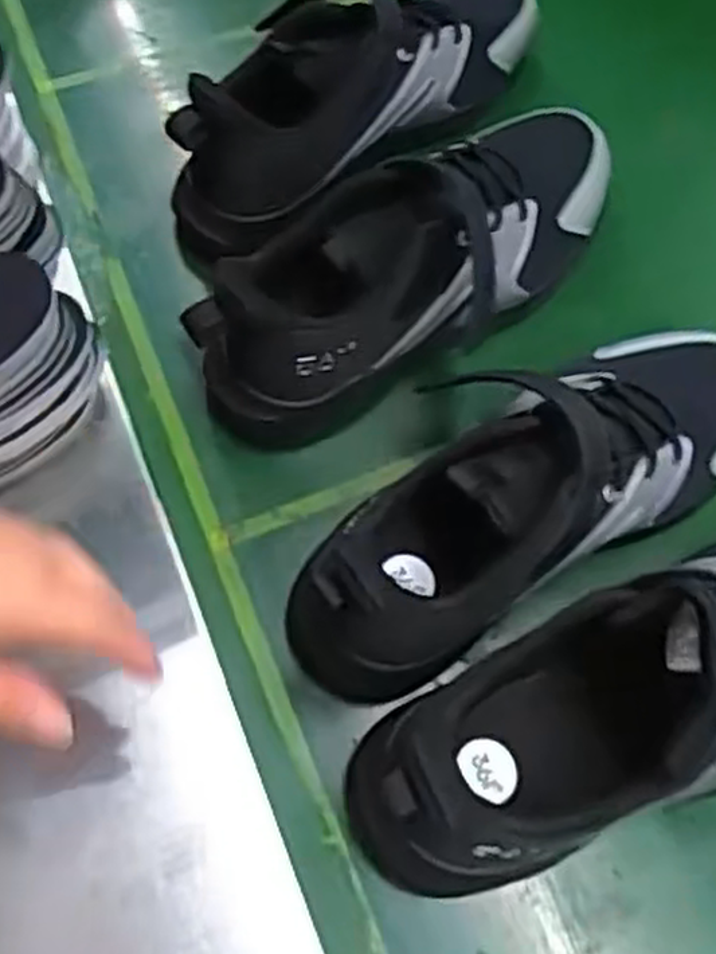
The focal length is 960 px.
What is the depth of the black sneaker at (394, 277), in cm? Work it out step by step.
Opposite edges: (204, 388), (606, 137)
Actual size parallel to the image plane ≈ 26.1 cm
Size in pixels = √((606 − 204)² + (388 − 137)²) = 474 px
Depth = focal length × actual size ÷ size in pixels = 960 × 26.1 ÷ 474 = 52.9 cm
